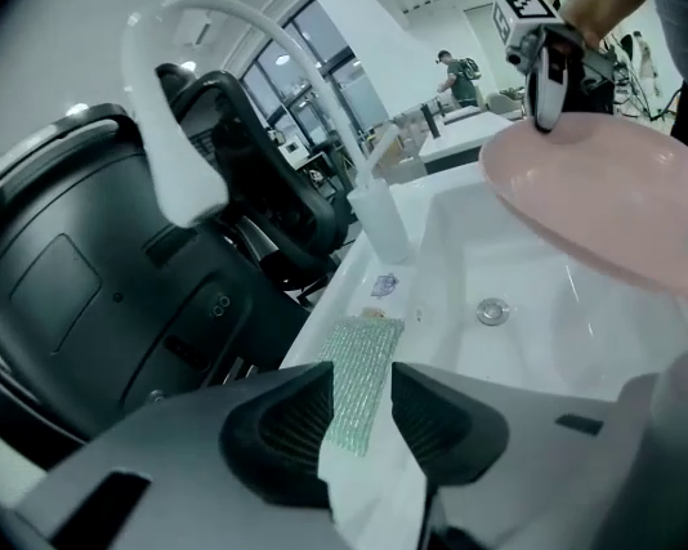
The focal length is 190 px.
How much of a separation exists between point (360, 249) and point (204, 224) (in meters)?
0.370

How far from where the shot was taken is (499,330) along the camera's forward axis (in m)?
0.265

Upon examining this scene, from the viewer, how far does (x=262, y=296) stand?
0.473m

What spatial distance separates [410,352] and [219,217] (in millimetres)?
690

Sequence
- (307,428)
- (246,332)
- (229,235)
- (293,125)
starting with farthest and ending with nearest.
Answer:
(293,125) > (229,235) > (246,332) > (307,428)

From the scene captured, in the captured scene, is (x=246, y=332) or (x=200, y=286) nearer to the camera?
(x=200, y=286)

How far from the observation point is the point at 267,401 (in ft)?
0.230

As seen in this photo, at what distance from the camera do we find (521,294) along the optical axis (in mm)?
275

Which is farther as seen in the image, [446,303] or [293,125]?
[293,125]

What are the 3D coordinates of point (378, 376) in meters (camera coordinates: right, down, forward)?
(0.031, 0.096, 0.168)

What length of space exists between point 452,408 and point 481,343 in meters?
0.288

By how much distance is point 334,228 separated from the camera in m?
0.643

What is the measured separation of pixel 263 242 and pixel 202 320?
352 mm

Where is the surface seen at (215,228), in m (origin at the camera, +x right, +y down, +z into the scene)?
(-0.324, -0.114, 0.439)

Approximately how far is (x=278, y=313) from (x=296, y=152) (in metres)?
3.163

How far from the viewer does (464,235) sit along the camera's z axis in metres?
0.387

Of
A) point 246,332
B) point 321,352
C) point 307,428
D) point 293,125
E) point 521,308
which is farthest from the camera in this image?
point 293,125

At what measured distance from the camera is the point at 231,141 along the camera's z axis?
427 mm

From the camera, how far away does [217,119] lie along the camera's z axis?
37.3 cm

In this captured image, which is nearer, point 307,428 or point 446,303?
point 307,428

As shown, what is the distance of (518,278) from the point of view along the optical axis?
0.292 metres

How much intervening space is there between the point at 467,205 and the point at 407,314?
30.1 cm

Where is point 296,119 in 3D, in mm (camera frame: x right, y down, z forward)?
(-1406, -4384, 4539)
